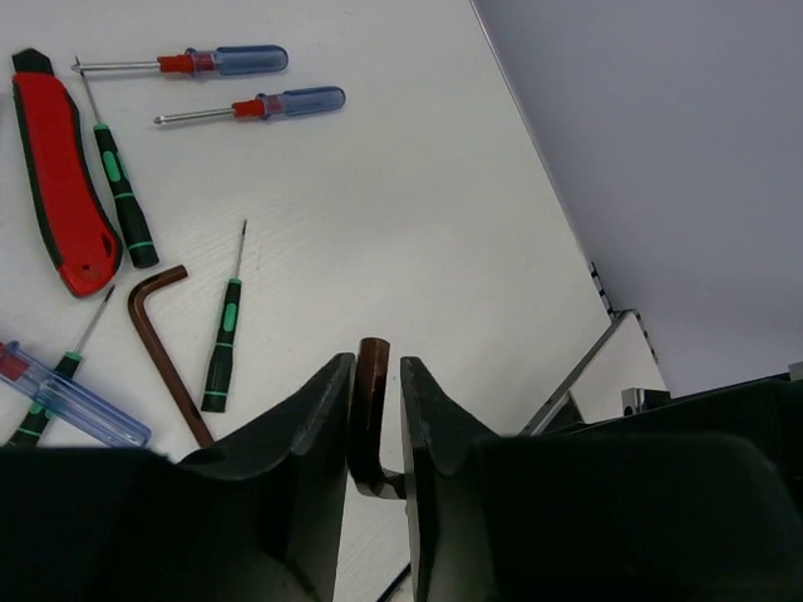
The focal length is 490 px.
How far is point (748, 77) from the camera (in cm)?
46.3
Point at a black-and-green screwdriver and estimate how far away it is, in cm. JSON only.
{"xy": [138, 237], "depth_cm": 32.0}
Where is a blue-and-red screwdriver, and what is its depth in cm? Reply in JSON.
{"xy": [308, 100], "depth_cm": 40.4}
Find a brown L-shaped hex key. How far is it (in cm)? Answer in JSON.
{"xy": [173, 275], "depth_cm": 33.5}
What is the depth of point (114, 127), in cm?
33.1
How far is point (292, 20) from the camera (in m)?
0.420
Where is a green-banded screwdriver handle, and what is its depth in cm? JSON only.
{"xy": [31, 427], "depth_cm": 28.2}
